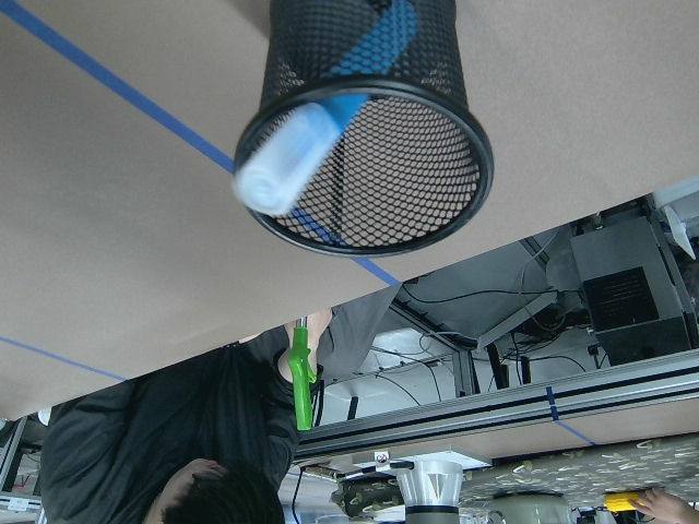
> Compute the norm of the vector from the spot at 284,468 to the spot at 108,252. (Unit: inches) Roughly is fine. Just the number.
33
> how far away is the spot at 284,468 from the camera in this shot
(Unit: inches) Roughly is fine. Just the number.
43
> What distance separates the spot at 449,465 from the camera (inches)? Roughly is fine. Just the number.
43
> distance the spot at 250,304 and the spot at 585,417
(Unit: inches) Roughly is fine. Just the number.
26
